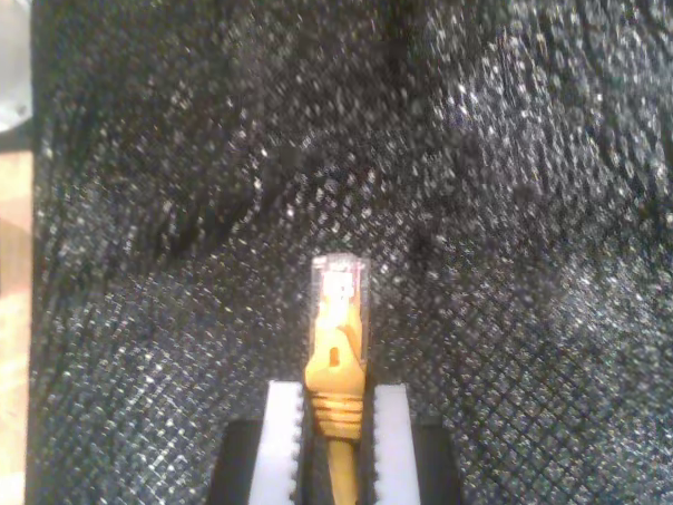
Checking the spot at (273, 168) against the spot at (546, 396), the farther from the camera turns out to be the spot at (273, 168).
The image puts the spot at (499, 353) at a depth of 36.0 centimetres.
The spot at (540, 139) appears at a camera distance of 36.8 centimetres.
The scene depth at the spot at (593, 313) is 35.2 centimetres.
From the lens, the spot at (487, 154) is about 37.5 centimetres away.
